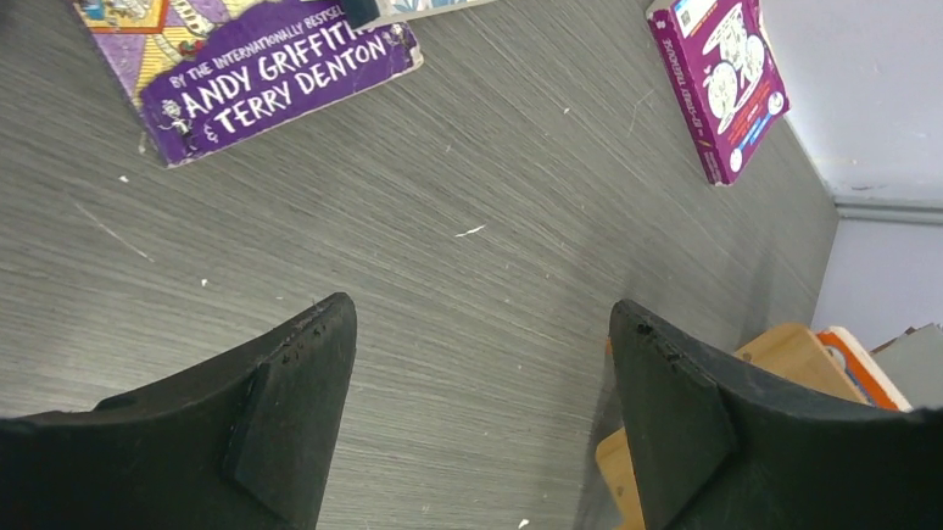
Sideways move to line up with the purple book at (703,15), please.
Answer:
Estimate: 18.9 centimeters right.
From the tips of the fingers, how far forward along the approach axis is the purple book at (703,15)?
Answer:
Approximately 36.0 centimeters.
